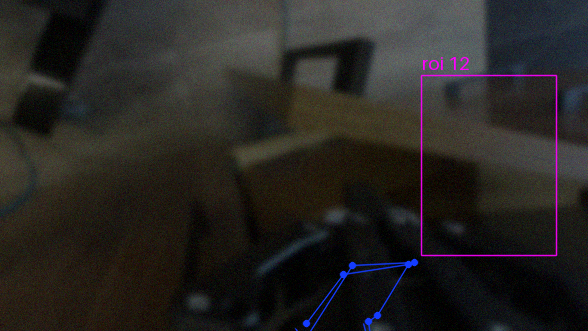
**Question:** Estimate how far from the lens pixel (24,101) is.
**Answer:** 698 mm

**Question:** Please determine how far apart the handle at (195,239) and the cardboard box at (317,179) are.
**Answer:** 349 mm

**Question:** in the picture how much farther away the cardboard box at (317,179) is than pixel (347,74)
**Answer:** 435 mm

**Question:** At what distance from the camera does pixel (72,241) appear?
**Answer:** 468 mm

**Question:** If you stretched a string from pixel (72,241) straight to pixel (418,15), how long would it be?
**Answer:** 1019 mm

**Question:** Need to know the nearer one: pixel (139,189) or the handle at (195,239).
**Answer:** the handle at (195,239)

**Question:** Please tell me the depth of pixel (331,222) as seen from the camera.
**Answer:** 135 mm

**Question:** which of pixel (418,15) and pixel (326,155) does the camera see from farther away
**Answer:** pixel (418,15)

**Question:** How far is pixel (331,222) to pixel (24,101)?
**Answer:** 821 mm

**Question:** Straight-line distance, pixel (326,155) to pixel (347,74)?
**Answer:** 552 mm

